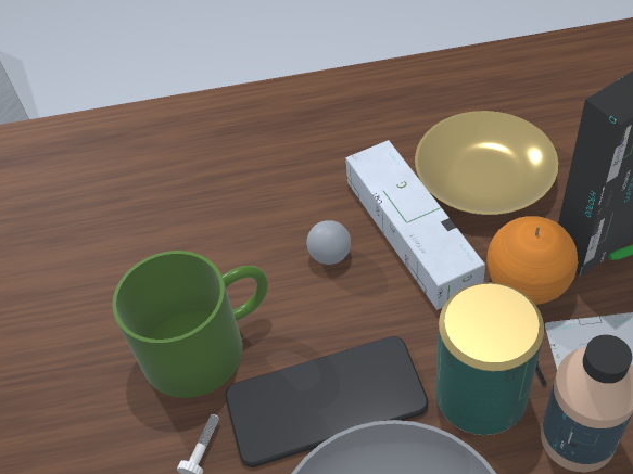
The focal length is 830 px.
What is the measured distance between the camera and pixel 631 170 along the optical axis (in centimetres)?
64.7

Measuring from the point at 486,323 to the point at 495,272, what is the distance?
11.7 centimetres

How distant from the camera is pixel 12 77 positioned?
230.8 centimetres

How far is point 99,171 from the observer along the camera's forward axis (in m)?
0.865

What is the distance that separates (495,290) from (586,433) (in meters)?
0.118

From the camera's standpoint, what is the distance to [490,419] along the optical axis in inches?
24.39

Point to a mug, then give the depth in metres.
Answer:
(177, 309), 0.735 metres

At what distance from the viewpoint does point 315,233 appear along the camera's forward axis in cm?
74.2

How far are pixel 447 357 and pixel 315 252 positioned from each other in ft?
0.647

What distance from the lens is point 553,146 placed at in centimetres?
79.6

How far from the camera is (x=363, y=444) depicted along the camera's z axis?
61.5cm

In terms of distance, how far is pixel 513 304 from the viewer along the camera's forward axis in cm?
58.9

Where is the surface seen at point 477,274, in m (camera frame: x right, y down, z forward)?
(0.138, 0.033, 0.710)

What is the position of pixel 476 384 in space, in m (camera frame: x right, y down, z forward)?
(0.113, 0.104, 0.582)
